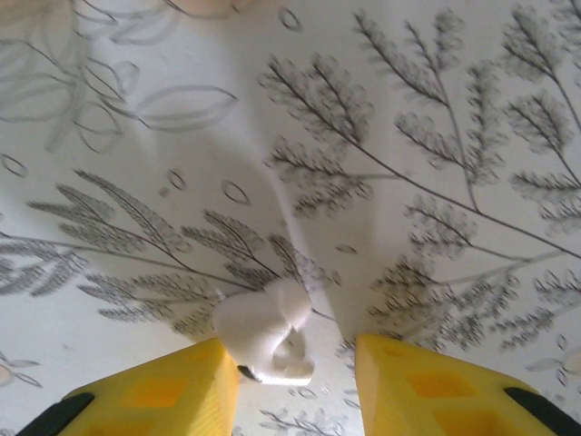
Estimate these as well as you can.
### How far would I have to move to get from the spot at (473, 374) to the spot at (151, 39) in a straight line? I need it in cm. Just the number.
9.1

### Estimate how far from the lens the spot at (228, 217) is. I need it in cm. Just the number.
8.2

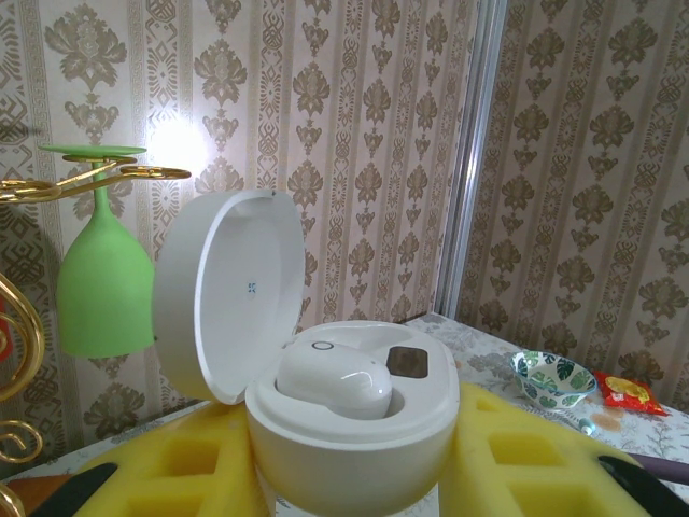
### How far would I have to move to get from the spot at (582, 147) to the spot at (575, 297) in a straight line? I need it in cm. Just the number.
28.2

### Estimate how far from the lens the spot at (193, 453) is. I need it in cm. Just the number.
6.8

